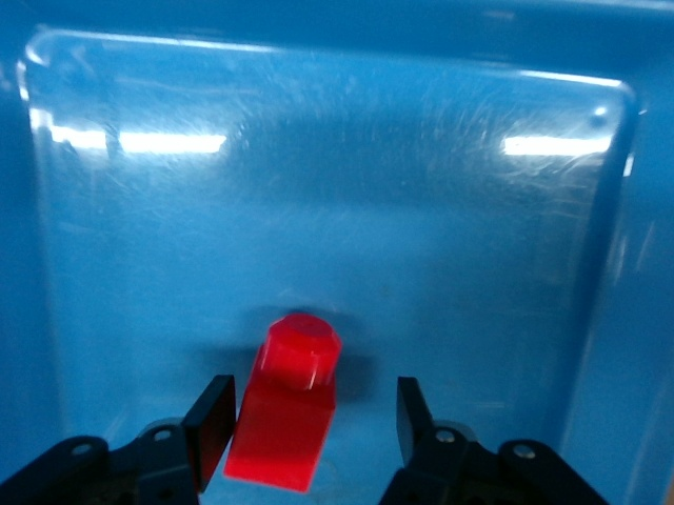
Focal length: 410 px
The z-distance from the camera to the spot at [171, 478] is 88 mm.
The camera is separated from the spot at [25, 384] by 150 mm.
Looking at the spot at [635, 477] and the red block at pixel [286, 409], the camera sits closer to the red block at pixel [286, 409].
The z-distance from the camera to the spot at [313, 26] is 128 mm.
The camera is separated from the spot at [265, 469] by 136 mm.
